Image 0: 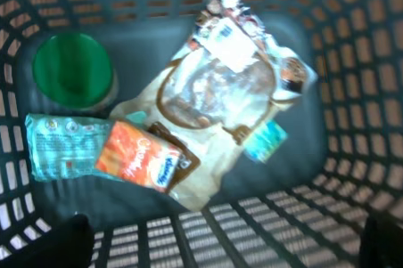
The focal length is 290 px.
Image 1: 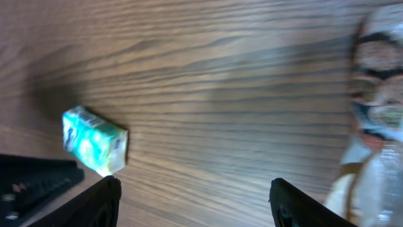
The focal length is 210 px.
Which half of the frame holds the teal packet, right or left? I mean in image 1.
left
